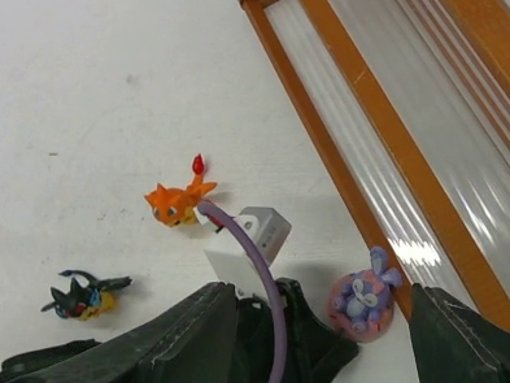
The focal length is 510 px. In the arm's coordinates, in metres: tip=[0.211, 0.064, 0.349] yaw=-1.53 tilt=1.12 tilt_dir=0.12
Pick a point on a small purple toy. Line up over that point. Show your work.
Small purple toy: pixel (361, 313)
Where the gripper would land: (376, 302)
Offset right in the image ≈ -0.013 m
Offset up in the image ≈ -0.009 m
Image right, in the arm's axes = (cos(yaw), sin(yaw)) = (cos(-1.53), sin(-1.53)) = (0.041, -0.999)
Image up, in the arm's axes = (-sin(yaw), cos(yaw)) = (0.999, 0.041)
Move = offset right · image right + offset up · image up = -0.013 · (0.041, -0.999) + (-0.009) · (0.999, 0.041) = (-0.010, 0.013) m
New position = tip + move = (0.211, 0.064) + (-0.010, 0.013) = (0.201, 0.077) m
Distance to move = √((-0.010)² + 0.013²) = 0.016 m
Lined up already (within 0.02 m)? 0.016 < 0.02, so yes
